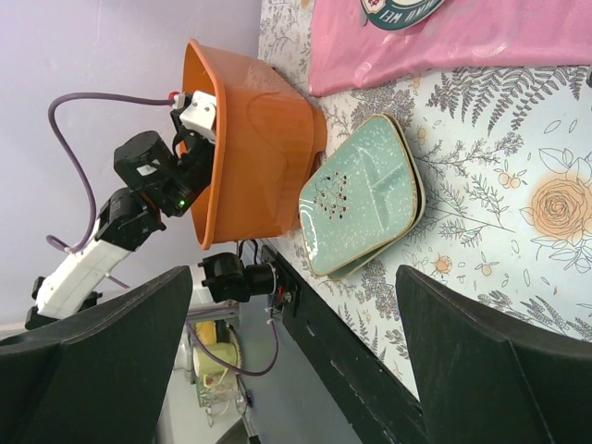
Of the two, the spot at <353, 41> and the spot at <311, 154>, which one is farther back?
The spot at <311, 154>.

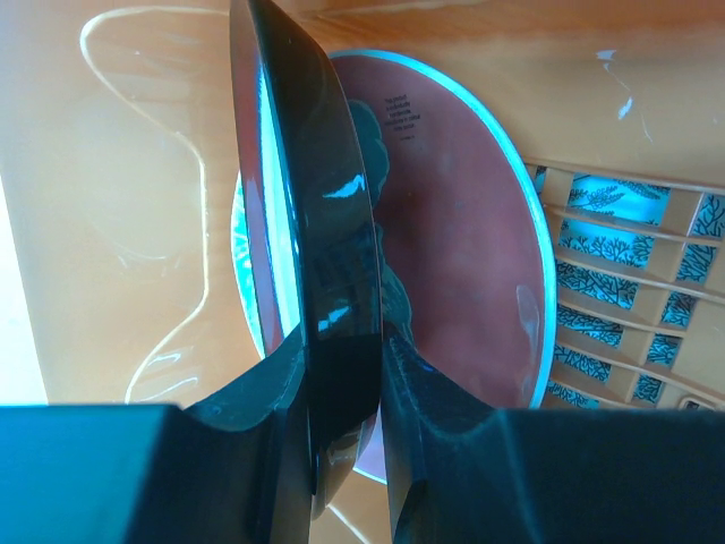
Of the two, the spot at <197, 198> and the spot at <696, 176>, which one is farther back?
The spot at <197, 198>.

